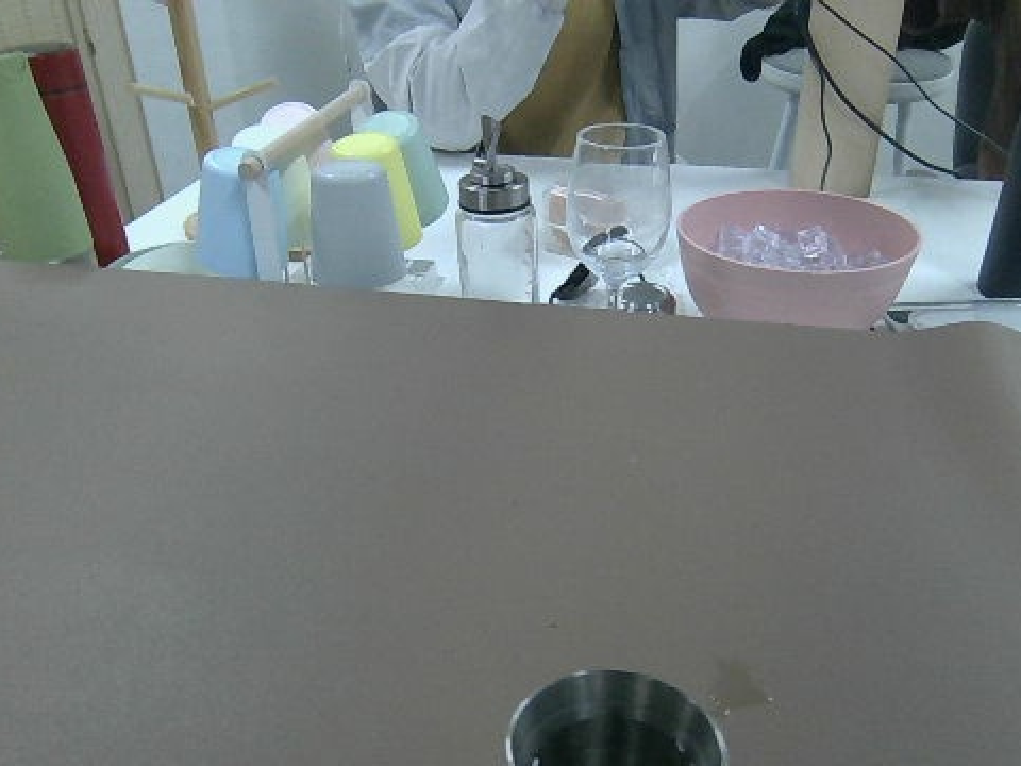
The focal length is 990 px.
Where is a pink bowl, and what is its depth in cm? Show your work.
Pixel: (730, 288)
Endpoints: (679, 247), (908, 265)
Apparent size = √((908 - 679)² + (265 - 247)²) = 230 px
Real size ≈ 17.3 cm
Depth = focal length · real size / apparent size = 990 · 17.3 / 230 = 74.5 cm
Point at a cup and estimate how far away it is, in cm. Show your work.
Pixel: (358, 245)
Endpoints: (313, 224), (396, 224)
Apparent size = 396 - 313 = 83 px
Real size ≈ 6.2 cm
Depth = focal length · real size / apparent size = 990 · 6.2 / 83 = 74.0 cm
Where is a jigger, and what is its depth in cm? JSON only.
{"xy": [617, 760], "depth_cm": 23.4}
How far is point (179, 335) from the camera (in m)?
0.647
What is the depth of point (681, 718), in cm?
22.7
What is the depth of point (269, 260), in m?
0.761
